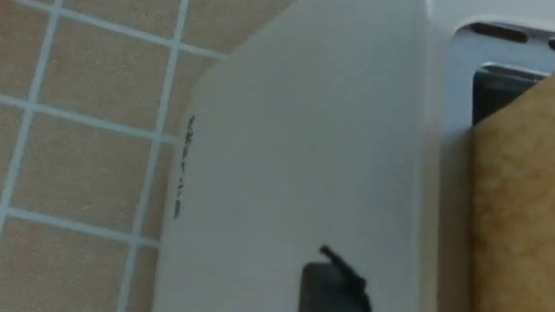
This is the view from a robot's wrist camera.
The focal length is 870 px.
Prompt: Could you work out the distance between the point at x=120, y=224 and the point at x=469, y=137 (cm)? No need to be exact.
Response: roughly 16 centimetres

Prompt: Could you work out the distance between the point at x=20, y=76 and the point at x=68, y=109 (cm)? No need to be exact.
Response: roughly 2 centimetres

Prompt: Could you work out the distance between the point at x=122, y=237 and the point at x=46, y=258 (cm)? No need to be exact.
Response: roughly 3 centimetres

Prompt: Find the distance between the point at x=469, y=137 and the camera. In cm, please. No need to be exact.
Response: About 17 centimetres.

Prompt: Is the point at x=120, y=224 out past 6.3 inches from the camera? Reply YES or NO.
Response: YES

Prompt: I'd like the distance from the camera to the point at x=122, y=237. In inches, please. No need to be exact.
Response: 12 inches.

